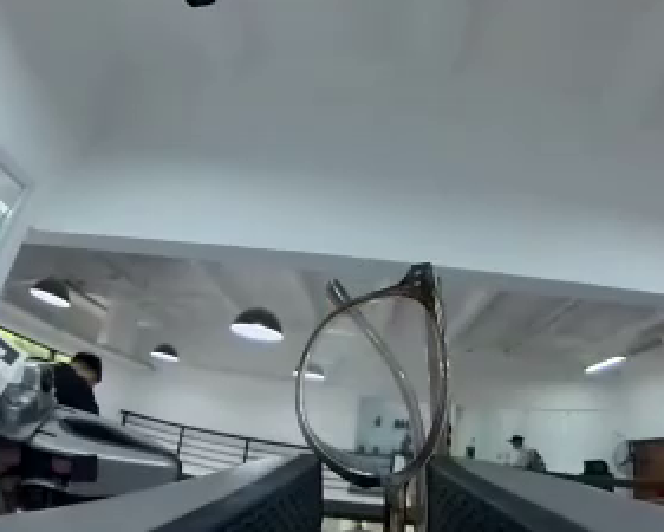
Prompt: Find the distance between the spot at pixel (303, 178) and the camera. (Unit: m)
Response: Estimated at 2.104 metres.

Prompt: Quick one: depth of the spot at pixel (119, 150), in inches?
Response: Close to 92.9 inches.

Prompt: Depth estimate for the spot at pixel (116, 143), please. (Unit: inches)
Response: That's 94.3 inches.

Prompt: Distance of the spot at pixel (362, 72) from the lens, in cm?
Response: I'd estimate 255.8 centimetres.

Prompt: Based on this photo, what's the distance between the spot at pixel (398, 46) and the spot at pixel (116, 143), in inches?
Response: Around 84.1 inches, point to point.

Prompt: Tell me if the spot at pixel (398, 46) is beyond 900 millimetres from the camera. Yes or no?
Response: Yes.

